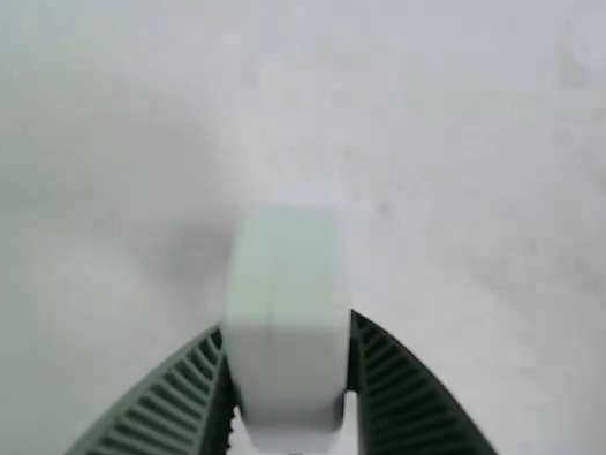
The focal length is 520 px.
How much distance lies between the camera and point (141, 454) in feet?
0.269

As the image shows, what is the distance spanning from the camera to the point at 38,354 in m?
0.152

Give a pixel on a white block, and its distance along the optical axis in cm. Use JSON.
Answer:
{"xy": [286, 295], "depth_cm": 9.3}

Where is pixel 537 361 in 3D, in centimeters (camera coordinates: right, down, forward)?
(7.4, 4.2, 16.9)

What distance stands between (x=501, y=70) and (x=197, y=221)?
0.252ft

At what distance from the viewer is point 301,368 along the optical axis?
3.91 inches

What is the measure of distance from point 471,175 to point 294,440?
75 millimetres

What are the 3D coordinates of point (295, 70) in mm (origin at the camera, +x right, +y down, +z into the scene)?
(-2, -32, 108)

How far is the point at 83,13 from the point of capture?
9.9 cm

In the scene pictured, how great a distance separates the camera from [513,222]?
13.6 cm

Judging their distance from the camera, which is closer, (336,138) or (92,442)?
(92,442)

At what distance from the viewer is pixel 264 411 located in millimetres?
111

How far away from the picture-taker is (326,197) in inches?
5.04

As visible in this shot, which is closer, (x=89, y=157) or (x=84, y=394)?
(x=89, y=157)

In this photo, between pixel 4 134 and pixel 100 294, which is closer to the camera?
pixel 4 134

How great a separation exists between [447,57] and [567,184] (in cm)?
4.7

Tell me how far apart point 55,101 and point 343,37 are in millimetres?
62

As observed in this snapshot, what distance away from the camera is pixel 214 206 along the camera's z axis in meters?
0.128
